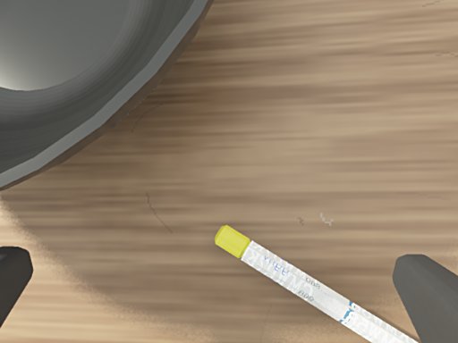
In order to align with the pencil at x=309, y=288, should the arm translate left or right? right
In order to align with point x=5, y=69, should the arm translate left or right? left
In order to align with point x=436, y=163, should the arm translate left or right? right
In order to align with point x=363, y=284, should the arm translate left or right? right
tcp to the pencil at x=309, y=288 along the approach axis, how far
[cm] 1.1
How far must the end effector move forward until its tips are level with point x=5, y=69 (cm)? 7.3
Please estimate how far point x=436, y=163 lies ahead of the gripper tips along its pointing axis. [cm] 3.6
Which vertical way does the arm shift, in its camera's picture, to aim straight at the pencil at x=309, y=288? down
